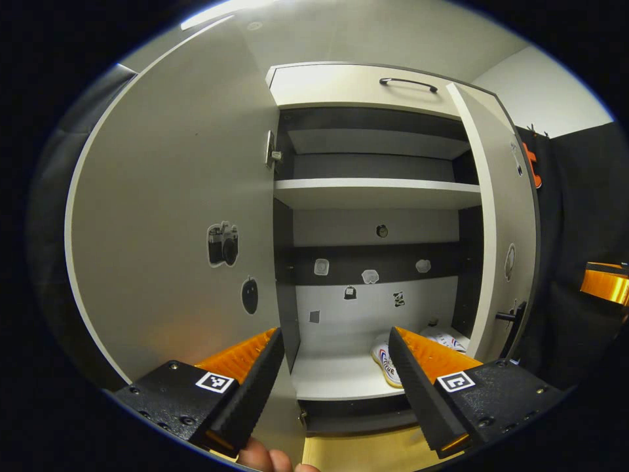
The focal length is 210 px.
[request] For the shoe cabinet near (377, 190) and the spot at pixel (299, 371), whose distance to the camera is larger? Reply in plain English.
[reply] That would be the spot at pixel (299, 371).
[request] What's the camera depth reading for the spot at pixel (312, 170)? Reply in plain English.
[reply] It's about 22.3 in away.
[request] depth of the spot at pixel (378, 195)
Reply in plain English.
[reply] 14.4 in or so.
[request] Identify whichever of the spot at pixel (308, 160) and the spot at pixel (321, 395) lies farther from the camera. Reply in plain English.
[reply] The spot at pixel (308, 160) is the more distant one.
[request] how far away is the spot at pixel (321, 269) from the camera in this shot
Reply in plain English.
[reply] The camera is 22.3 in from the spot at pixel (321, 269).
[request] The spot at pixel (300, 288) closer than 40 in to the lens? Answer yes or no.
[reply] yes
